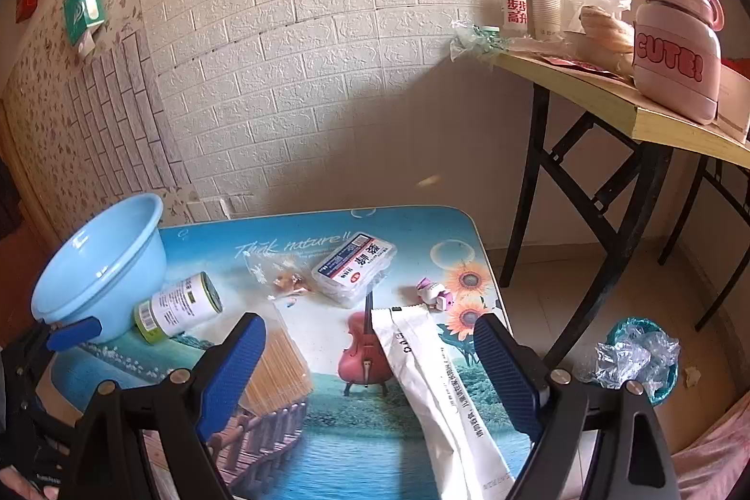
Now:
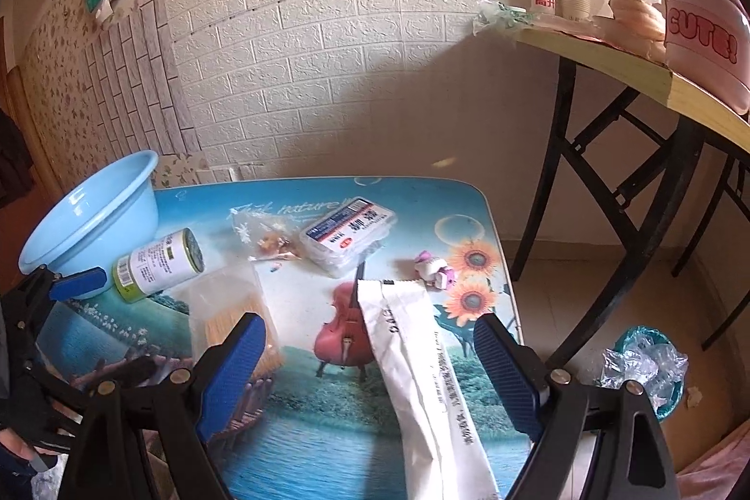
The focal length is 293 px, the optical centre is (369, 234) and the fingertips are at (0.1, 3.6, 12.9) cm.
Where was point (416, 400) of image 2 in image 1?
[433, 405]
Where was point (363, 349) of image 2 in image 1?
[382, 368]
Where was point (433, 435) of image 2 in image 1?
[450, 432]
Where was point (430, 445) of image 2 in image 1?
[449, 440]
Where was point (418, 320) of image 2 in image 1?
[425, 339]
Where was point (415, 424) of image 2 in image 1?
[435, 424]
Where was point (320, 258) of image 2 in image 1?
[332, 291]
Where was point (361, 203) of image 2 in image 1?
[363, 238]
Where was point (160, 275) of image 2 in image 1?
[184, 318]
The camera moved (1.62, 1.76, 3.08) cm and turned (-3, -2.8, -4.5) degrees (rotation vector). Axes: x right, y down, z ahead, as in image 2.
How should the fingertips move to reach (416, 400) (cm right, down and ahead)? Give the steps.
Same point in image 1: (433, 405)
Lens distortion: too large to triangulate
Estimated depth ≈ 13.6 cm
Right of the camera ≈ 2.5 cm
Down from the camera ≈ 8.8 cm
Offset = (right, down, depth) - fingertips = (2.5, 8.8, 13.6) - (0.1, 3.6, 12.9) = (2.4, 5.2, 0.7) cm
Is that point where the fingertips would close? no
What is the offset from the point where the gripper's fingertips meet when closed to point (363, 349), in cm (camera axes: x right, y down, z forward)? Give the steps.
Same point in image 1: (382, 368)
Lens distortion: small
Without the rotation = (382, 368) rotated by (3, 2.8, 4.5) degrees = (386, 351)
Shift in x = 386 - 363 = 23 px
Pixels from centre = 386 - 369 = 17 px
Depth = (focal length × move right - pixels from centre × move ahead) / shift = (293 × 1.62 - 17 × 3.08) / 23 = (474.66 - 52.36) / 23 = 422.3 / 23 = 18.4 cm
Right of the camera ≈ -0.4 cm
Down from the camera ≈ 7.6 cm
Offset = (right, down, depth) - fingertips = (-0.4, 7.6, 18.4) - (0.1, 3.6, 12.9) = (-0.5, 4.0, 5.5) cm
Is that point where the fingertips would close? no
